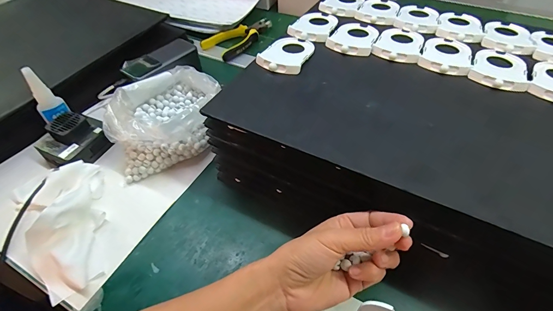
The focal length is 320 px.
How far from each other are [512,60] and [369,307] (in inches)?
13.31

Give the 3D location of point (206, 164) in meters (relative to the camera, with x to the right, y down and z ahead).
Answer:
(-0.099, 0.013, 0.446)

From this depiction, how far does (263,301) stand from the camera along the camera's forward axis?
262 mm

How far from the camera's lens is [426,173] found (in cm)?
27.9

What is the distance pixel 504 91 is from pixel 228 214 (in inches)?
13.58

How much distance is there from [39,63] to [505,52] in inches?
29.70

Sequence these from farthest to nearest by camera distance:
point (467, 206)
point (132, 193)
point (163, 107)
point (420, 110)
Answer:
1. point (163, 107)
2. point (132, 193)
3. point (420, 110)
4. point (467, 206)

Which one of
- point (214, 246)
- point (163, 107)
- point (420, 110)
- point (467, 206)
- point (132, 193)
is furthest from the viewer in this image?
point (163, 107)

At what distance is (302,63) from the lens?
15.27 inches

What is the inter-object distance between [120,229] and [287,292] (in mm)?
233

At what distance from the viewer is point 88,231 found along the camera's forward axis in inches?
14.43

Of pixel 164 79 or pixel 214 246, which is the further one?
pixel 164 79

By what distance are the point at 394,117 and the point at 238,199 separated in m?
0.210

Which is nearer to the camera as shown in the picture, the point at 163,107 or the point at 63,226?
the point at 63,226

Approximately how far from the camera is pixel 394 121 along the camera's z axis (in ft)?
1.038

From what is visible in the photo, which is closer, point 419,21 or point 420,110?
point 420,110

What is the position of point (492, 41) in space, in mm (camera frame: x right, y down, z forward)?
(272, -143, 400)

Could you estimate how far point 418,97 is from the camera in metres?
0.341

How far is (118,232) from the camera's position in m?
0.377

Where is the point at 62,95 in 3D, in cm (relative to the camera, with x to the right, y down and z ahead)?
(-32.4, -9.1, 48.1)

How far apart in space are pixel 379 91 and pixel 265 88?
12.7 cm

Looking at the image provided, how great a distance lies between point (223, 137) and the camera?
355 millimetres

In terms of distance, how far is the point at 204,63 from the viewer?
0.599m
